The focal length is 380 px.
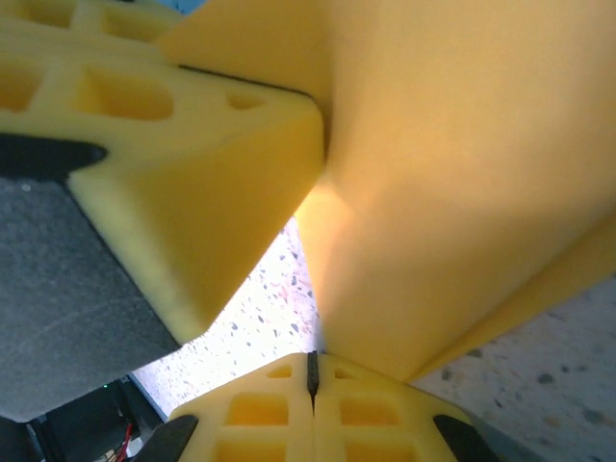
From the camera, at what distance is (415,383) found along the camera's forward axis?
72 millimetres

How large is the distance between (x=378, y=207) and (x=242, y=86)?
0.03 m

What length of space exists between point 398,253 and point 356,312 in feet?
0.06

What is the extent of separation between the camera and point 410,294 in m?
0.07

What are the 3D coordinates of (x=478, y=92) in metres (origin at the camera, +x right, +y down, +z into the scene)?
(0.021, -0.018, 0.046)

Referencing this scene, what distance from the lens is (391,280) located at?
0.07m

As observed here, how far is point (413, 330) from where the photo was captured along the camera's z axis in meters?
0.07

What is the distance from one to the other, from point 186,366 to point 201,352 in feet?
0.12

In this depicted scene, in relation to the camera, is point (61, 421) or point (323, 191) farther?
point (61, 421)

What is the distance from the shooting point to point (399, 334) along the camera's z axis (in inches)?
2.77

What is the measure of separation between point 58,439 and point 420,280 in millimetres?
383

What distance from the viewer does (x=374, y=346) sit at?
7.7 centimetres

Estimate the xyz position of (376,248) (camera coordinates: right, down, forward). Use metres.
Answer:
(0.012, 0.002, 0.067)

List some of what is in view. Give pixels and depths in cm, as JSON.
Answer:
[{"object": "sheet", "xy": [462, 192], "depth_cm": 5.2}]

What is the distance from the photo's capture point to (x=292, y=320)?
9.8cm

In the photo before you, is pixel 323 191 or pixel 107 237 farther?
pixel 323 191

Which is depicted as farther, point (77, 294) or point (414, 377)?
point (414, 377)

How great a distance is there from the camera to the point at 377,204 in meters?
0.06
